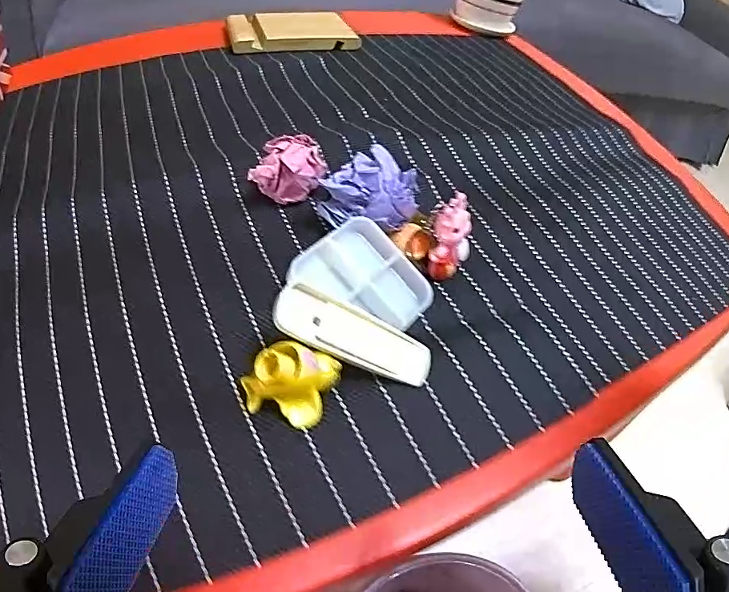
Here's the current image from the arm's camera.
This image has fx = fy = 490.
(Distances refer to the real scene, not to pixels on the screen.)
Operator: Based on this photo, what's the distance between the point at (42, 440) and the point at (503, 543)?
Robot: approximately 63.5 cm
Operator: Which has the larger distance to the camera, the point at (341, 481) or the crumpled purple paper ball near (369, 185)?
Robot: the crumpled purple paper ball near (369, 185)
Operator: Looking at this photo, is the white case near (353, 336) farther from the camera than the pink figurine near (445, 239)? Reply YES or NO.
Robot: NO
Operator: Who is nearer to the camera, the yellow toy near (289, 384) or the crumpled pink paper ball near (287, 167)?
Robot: the yellow toy
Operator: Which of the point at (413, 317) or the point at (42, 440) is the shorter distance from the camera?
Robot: the point at (42, 440)
